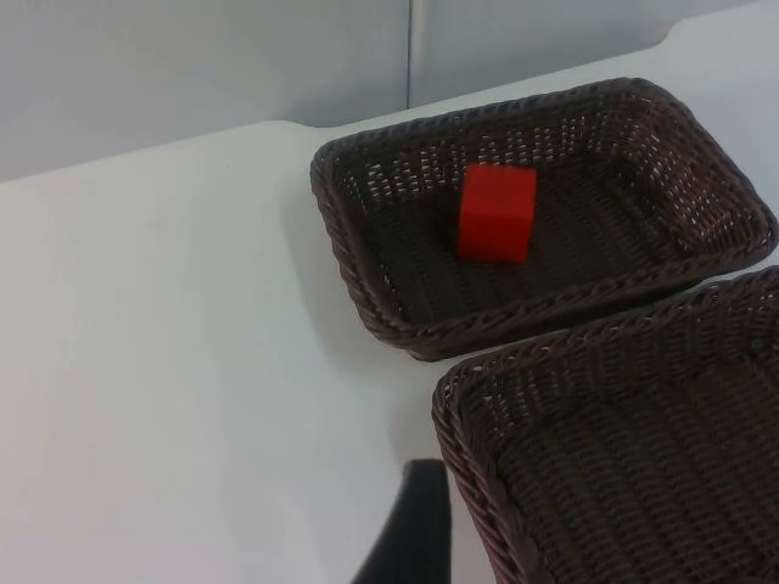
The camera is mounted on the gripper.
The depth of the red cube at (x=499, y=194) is 51.8 centimeters.
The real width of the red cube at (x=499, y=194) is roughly 4.9 centimeters.
